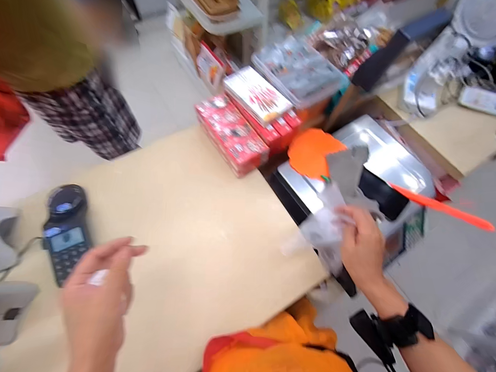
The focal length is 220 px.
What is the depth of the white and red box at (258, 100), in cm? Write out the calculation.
Edges: (233, 73), (280, 116)
Real span ~ 15.2 cm
Apparent span = sqrt((280 - 233)**2 + (116 - 73)**2) = 64 px
Distance from the camera = focal length * real span / apparent span = 220 * 15.2 / 64 = 52.2 cm
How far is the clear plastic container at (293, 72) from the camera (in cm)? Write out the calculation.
Edges: (271, 44), (327, 98)
Real span ~ 19.2 cm
Apparent span = sqrt((327 - 271)**2 + (98 - 44)**2) = 78 px
Distance from the camera = focal length * real span / apparent span = 220 * 19.2 / 78 = 54.2 cm
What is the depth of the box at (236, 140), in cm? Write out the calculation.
Edges: (208, 99), (257, 168)
Real span ~ 21.1 cm
Apparent span = sqrt((257 - 208)**2 + (168 - 99)**2) = 85 px
Distance from the camera = focal length * real span / apparent span = 220 * 21.1 / 85 = 54.6 cm
